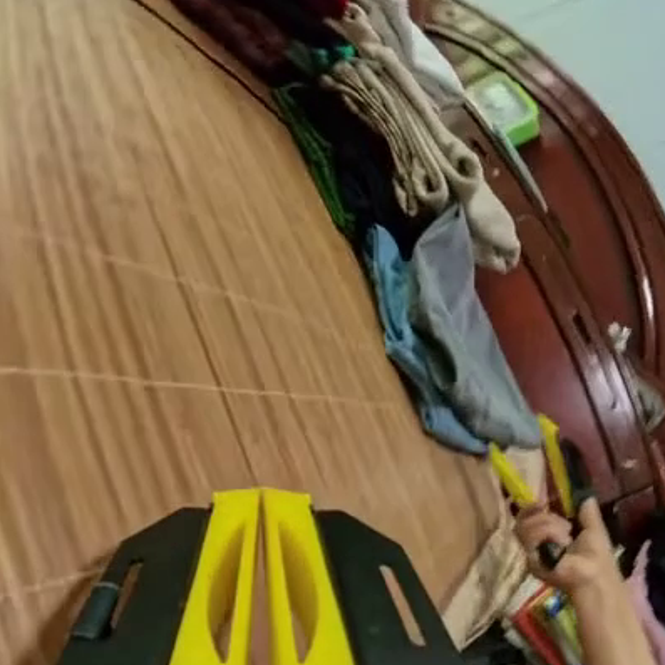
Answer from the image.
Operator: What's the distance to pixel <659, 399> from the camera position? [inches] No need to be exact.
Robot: 38 in.
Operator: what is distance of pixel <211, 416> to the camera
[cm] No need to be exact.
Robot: 20 cm.
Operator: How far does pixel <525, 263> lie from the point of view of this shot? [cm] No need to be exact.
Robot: 102 cm.
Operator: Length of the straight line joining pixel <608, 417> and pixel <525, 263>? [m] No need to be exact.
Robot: 0.36 m.
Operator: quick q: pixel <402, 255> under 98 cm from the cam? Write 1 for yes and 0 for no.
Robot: 1
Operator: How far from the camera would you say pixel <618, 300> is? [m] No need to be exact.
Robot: 1.05 m.
